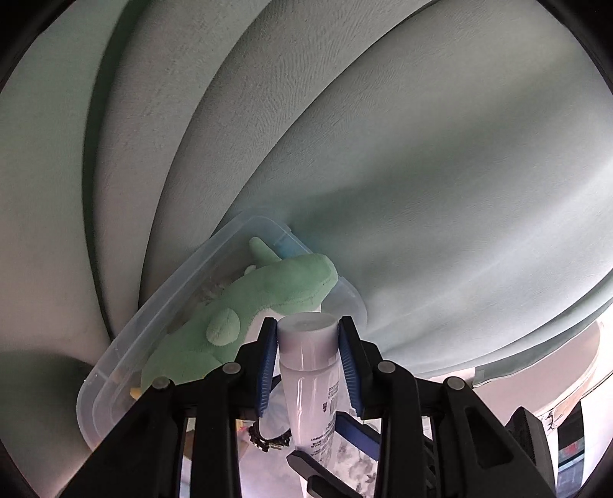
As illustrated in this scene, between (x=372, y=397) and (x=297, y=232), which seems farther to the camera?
(x=297, y=232)

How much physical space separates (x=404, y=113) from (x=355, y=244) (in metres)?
0.145

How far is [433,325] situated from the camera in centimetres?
31.7

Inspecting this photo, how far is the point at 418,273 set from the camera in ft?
0.837

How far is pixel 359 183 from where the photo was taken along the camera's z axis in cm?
20.1

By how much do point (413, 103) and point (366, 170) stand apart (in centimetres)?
7.6

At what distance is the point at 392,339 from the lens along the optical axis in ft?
1.186

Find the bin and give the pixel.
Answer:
(161, 303)

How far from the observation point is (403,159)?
17.6 centimetres

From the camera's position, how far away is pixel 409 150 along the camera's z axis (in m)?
0.169

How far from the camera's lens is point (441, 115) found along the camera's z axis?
140mm

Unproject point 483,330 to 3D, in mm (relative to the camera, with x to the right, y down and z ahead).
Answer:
(295, 115, 286)

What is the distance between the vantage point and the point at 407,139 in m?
0.163

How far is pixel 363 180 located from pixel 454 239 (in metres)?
0.120

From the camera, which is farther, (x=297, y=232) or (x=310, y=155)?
(x=297, y=232)

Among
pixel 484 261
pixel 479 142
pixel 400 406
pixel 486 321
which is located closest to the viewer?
pixel 400 406

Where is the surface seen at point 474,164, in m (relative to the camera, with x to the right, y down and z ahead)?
(0.155, -0.087, 0.157)

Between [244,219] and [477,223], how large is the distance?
0.806ft
